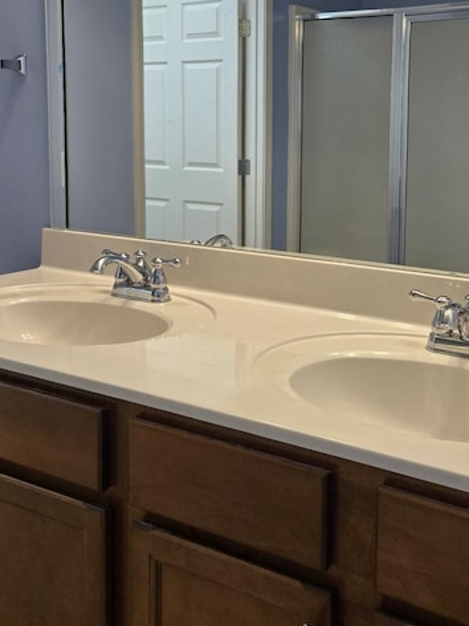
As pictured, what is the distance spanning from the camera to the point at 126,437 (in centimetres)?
112

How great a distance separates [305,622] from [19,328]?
947 millimetres

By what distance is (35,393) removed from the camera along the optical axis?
121 centimetres

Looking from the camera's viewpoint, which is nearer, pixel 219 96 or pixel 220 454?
pixel 220 454

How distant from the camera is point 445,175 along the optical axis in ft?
4.35

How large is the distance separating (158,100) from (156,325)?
571mm

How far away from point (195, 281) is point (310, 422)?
0.80m

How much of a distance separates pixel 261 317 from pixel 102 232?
621mm

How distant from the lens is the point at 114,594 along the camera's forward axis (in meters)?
1.19

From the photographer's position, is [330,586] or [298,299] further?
[298,299]

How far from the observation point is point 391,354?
120cm

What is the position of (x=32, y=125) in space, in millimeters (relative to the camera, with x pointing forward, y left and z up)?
(1915, 523, 489)

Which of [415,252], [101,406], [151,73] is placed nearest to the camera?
[101,406]

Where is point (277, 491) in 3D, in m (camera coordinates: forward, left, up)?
(0.95, -0.06, -0.22)

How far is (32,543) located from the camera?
1279 mm

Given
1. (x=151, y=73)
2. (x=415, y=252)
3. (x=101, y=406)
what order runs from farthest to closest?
(x=151, y=73) → (x=415, y=252) → (x=101, y=406)

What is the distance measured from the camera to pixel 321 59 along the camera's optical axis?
1.43m

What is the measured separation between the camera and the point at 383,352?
1206 mm

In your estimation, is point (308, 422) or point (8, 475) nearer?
point (308, 422)

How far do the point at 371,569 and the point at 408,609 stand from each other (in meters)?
0.06

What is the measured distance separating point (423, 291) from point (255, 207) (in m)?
0.44

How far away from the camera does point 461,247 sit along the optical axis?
1.33 m

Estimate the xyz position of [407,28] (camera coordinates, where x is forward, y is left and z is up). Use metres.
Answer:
(1.32, -0.33, 0.54)
